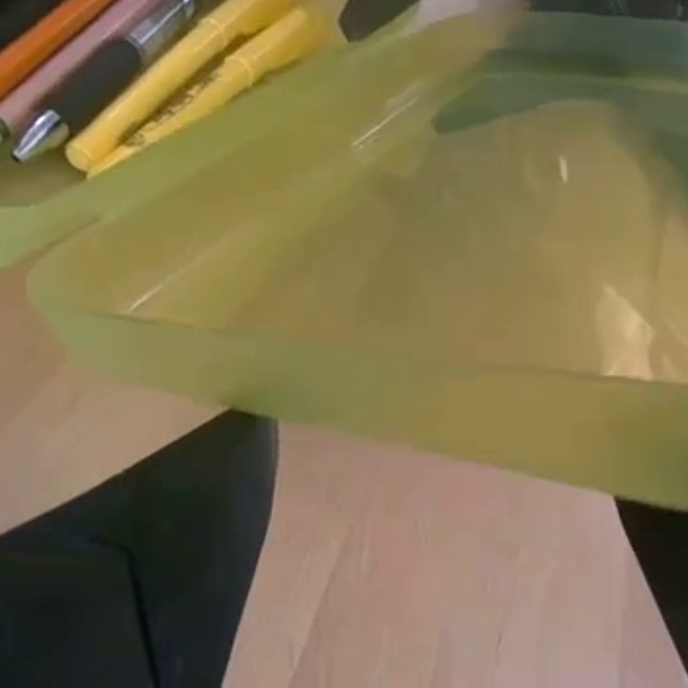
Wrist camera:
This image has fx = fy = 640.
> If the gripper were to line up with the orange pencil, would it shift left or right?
Left
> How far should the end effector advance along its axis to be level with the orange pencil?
~8.4 cm
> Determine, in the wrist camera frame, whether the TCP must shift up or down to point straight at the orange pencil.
Up
